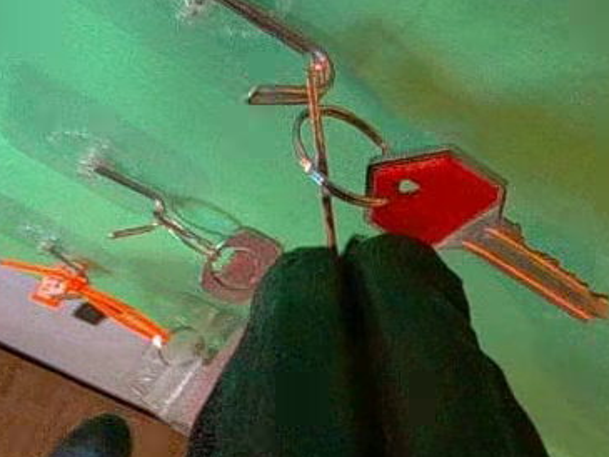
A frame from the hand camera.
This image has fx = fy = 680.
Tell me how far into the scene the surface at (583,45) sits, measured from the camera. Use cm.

10.8 cm

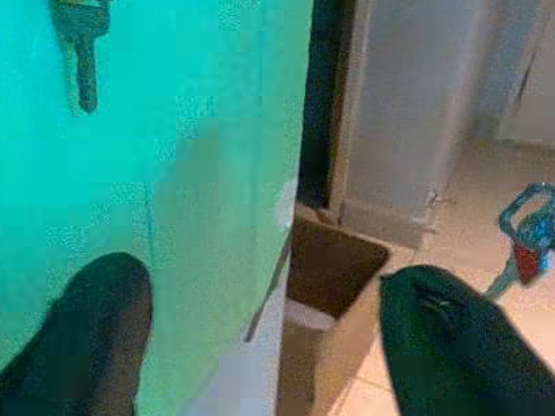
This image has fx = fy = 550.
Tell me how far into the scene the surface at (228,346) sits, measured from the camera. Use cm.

42.2 cm

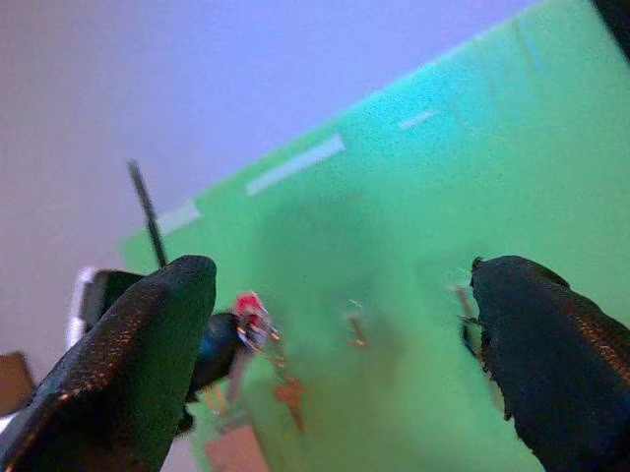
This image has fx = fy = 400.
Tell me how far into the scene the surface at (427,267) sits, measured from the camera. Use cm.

28.8 cm

